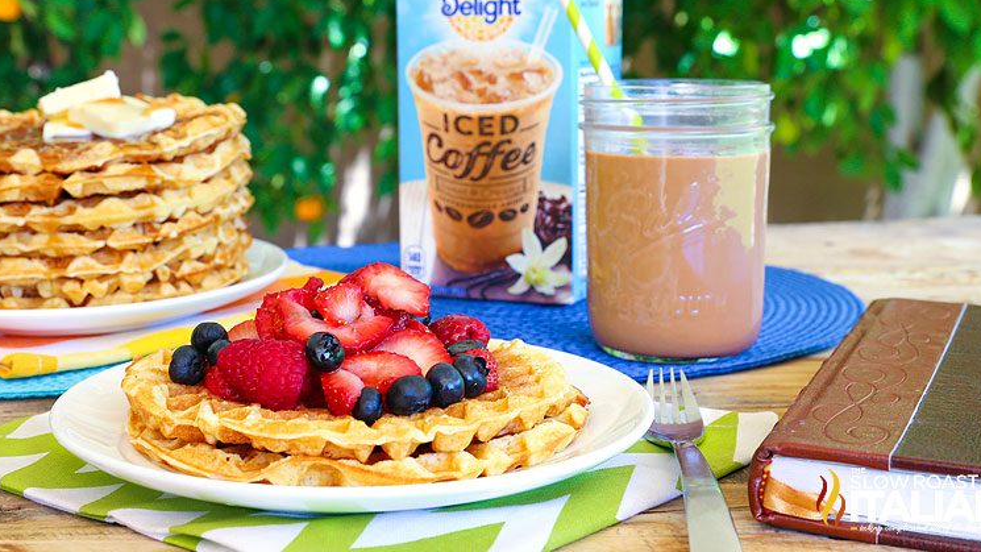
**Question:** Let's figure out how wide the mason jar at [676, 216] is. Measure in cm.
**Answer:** Roughly 8.1 cm.

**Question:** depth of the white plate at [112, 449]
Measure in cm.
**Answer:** I'd estimate 63.7 cm.

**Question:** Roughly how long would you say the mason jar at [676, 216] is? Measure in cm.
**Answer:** 12.8 cm end to end.

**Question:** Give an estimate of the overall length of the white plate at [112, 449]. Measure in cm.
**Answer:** close to 20.6 cm

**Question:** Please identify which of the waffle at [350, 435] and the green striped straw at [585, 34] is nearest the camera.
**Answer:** The closer one is the waffle.

